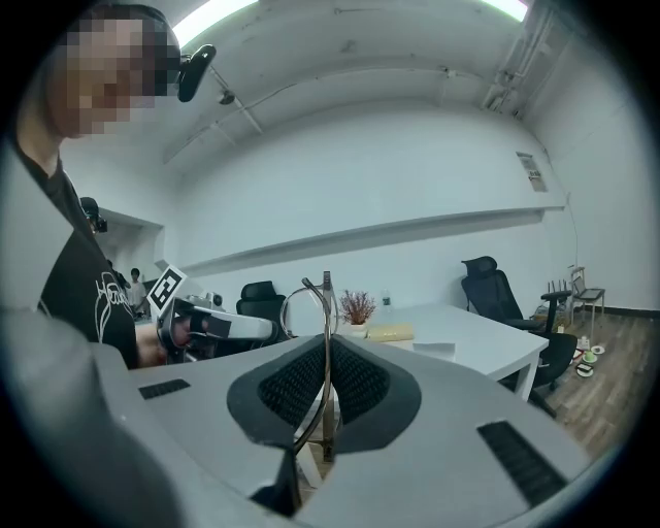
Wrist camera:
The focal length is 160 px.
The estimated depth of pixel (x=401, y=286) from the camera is 127cm.
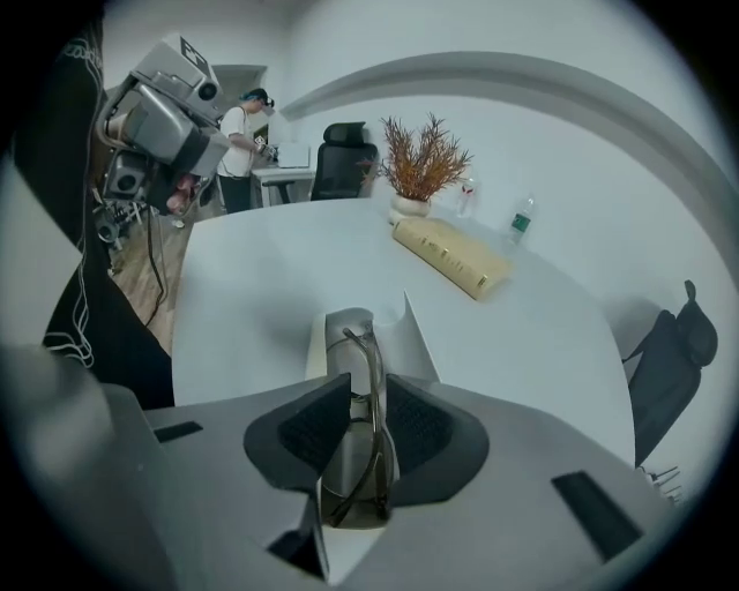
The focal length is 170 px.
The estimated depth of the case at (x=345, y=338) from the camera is 17cm.
